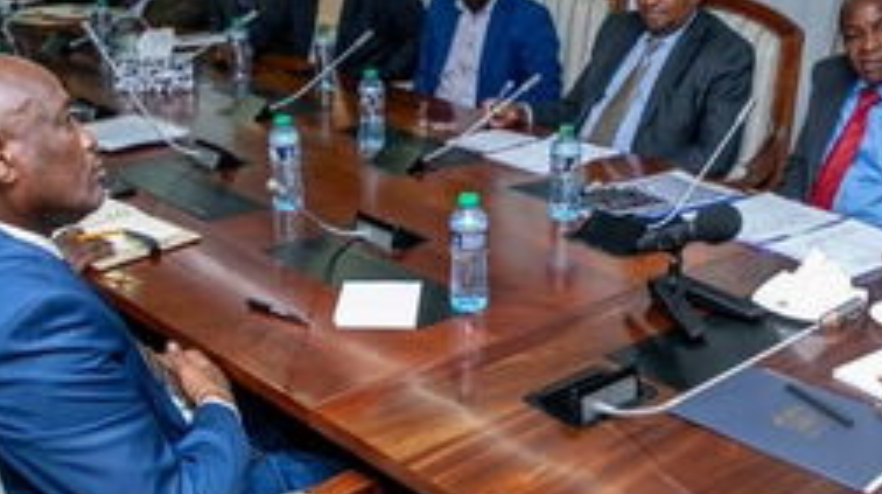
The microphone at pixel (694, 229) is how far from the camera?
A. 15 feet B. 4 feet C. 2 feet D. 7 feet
D.
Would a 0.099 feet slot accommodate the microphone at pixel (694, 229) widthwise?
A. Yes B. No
B.
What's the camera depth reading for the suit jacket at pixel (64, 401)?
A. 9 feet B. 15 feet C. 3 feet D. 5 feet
D.
